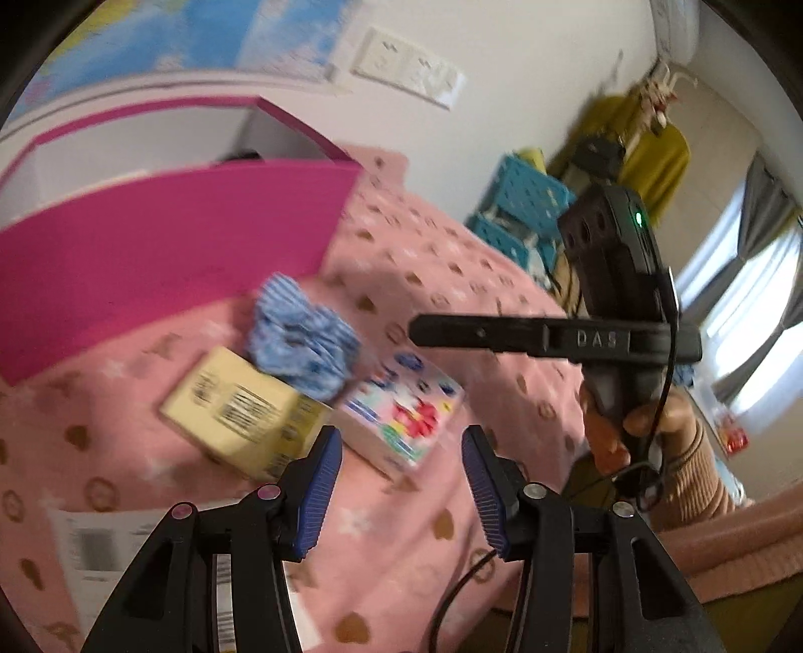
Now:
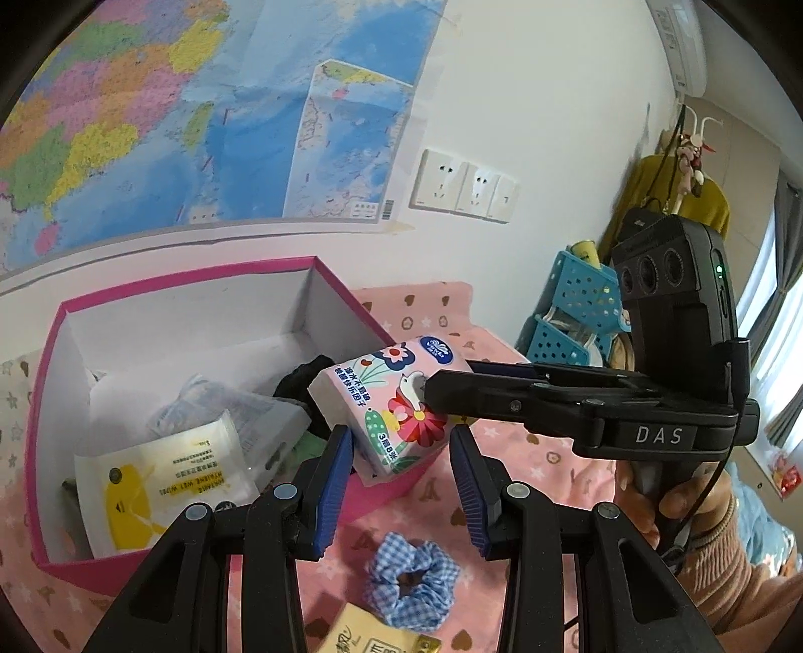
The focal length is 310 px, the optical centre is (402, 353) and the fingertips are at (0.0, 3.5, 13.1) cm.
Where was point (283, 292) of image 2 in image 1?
[226, 126]
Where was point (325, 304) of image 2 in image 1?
[265, 135]
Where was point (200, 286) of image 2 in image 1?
[154, 116]
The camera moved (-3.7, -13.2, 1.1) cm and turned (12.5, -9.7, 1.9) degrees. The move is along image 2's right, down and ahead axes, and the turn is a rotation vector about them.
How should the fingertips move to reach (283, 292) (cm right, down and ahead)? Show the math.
In image 1: (226, 126)
Lens distortion: too large to triangulate
Depth by eye ~ 32.4 cm
Right of the camera ~ -13.3 cm
Down from the camera ~ -6.8 cm
From the fingertips = (right, down, depth) - fingertips = (-13.3, -6.8, 32.4) - (0.0, 3.5, 13.1) = (-13.3, -10.3, 19.3) cm
Would the fingertips close on that exact spot? no
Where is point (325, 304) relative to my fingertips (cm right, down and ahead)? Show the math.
In image 1: (265, 135)
Lens distortion: too large to triangulate
Depth by eye ~ 31.9 cm
Right of the camera ~ -8.1 cm
Down from the camera ~ -5.2 cm
From the fingertips = (right, down, depth) - fingertips = (-8.1, -5.2, 31.9) - (0.0, 3.5, 13.1) = (-8.1, -8.7, 18.8) cm
Would the fingertips close on that exact spot? no
